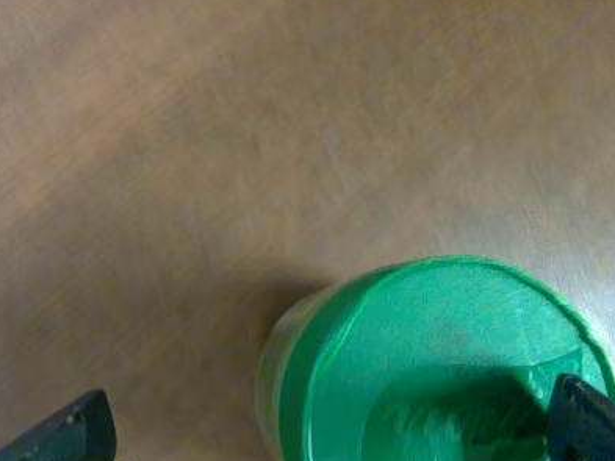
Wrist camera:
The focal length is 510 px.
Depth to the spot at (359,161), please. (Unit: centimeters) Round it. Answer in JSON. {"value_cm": 19}
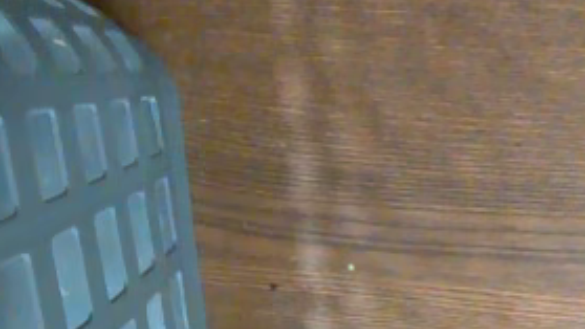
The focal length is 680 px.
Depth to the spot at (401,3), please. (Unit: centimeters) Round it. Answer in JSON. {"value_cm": 28}
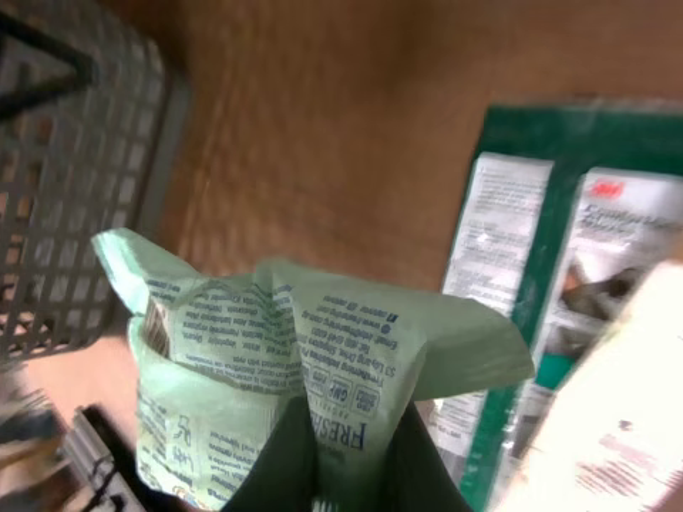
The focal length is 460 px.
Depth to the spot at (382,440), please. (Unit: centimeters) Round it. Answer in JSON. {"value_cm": 8}
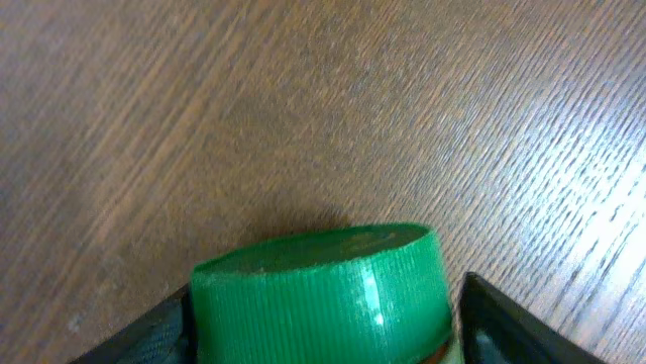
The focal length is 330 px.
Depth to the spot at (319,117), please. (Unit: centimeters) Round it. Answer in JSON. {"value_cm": 13}
